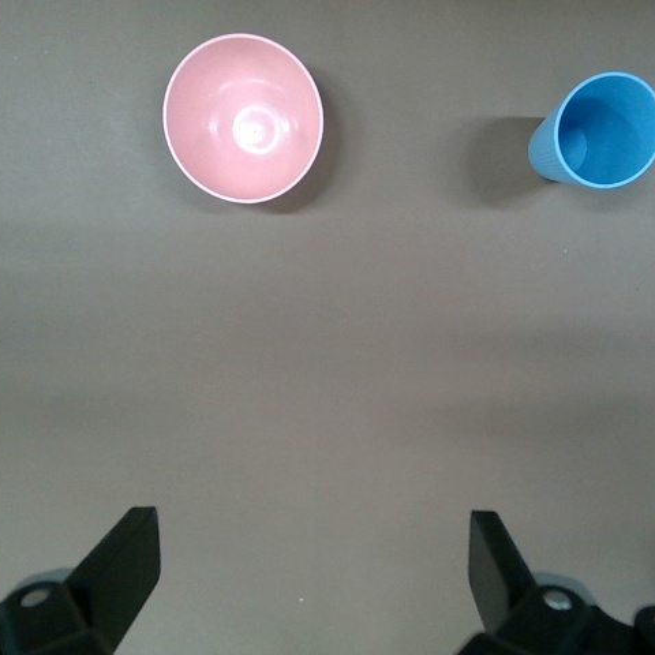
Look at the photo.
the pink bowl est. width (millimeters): 135
